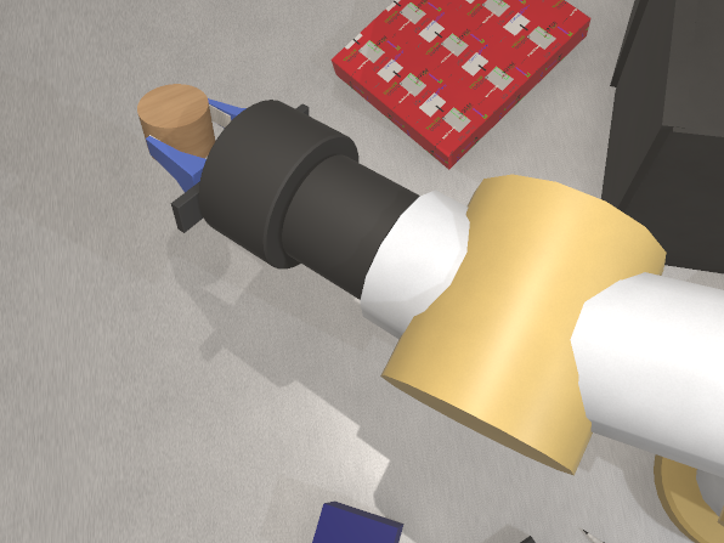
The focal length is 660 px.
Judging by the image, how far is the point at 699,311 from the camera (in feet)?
0.878

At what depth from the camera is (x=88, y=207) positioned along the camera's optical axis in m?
0.798

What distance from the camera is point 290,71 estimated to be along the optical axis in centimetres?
80.7

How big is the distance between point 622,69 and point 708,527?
1.477 ft

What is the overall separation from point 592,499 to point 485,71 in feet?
1.484

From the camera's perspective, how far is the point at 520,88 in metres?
0.719

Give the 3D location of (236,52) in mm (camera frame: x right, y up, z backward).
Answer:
(-157, 273, -828)

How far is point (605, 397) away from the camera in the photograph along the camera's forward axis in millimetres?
275

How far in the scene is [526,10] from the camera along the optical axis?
0.741 meters

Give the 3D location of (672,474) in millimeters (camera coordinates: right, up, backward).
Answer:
(271, -177, -582)

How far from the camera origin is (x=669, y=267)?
2.190 feet

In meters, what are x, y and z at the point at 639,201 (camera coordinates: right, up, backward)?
(0.226, 0.058, -0.542)

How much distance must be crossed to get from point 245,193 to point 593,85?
1.750 feet

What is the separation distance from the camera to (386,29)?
0.763 meters

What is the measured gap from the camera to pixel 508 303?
28.2 cm

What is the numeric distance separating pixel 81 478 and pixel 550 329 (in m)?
0.600
